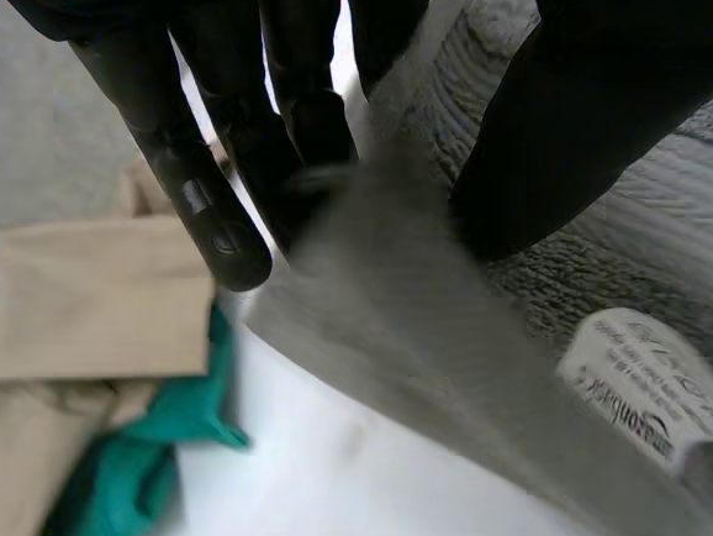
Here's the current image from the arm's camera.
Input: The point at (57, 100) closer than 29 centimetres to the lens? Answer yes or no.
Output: No.
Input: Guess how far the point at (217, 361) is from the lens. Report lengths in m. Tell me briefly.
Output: The point at (217, 361) sits 0.309 metres from the camera.
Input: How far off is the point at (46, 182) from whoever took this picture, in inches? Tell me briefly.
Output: From the lens, the point at (46, 182) is about 24.4 inches away.
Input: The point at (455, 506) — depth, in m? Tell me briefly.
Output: The point at (455, 506) lies at roughly 0.227 metres from the camera.
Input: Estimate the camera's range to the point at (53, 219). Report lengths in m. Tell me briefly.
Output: The point at (53, 219) sits 0.635 metres from the camera.
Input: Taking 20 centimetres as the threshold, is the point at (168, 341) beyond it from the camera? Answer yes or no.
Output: Yes.
